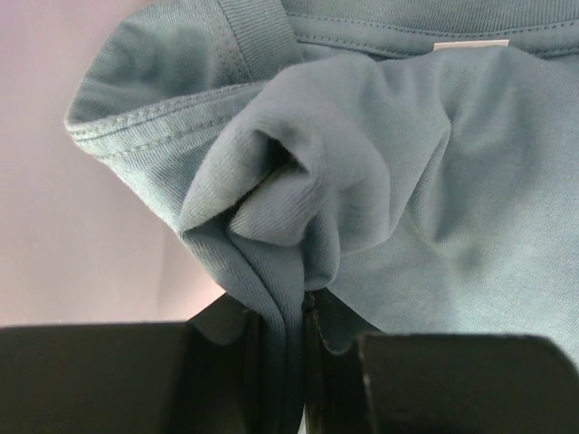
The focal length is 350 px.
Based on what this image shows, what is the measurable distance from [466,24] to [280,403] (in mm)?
146

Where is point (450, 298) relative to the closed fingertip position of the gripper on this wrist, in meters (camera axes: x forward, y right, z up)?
(0.007, 0.073, -0.016)

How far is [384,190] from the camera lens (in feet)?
0.35

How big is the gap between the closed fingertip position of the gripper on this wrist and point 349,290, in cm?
3.3

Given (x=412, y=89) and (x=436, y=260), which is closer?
(x=412, y=89)

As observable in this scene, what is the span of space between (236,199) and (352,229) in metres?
0.04

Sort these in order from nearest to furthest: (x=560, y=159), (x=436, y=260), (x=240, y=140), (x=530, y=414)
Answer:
1. (x=530, y=414)
2. (x=240, y=140)
3. (x=560, y=159)
4. (x=436, y=260)

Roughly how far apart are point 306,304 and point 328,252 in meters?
0.02

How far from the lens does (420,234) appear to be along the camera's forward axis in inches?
5.76

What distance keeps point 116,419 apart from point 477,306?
157 mm

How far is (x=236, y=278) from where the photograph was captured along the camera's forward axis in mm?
86

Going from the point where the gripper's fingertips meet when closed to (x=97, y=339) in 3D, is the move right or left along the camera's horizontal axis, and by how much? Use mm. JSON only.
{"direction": "left", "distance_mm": 17}

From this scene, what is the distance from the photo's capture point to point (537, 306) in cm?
14.2

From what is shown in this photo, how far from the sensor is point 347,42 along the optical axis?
0.14m

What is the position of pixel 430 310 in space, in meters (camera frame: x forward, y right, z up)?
(0.159, 0.063, -0.041)

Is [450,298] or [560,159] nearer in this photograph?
[560,159]

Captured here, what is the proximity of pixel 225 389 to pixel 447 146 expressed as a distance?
12.1 cm

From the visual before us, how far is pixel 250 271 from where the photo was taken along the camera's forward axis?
8.7 centimetres

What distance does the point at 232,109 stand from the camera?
0.10m

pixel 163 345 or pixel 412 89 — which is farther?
pixel 412 89

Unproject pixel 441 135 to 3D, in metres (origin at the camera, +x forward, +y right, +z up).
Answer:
(0.130, 0.056, 0.032)

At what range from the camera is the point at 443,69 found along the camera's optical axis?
0.13 m

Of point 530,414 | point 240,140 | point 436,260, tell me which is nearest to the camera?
point 530,414

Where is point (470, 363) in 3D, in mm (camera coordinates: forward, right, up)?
(32, 16, -13)

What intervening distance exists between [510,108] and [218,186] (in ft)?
0.38

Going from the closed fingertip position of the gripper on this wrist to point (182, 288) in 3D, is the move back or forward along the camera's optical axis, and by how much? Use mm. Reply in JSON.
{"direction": "forward", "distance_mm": 40}

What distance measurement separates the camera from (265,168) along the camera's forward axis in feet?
0.28
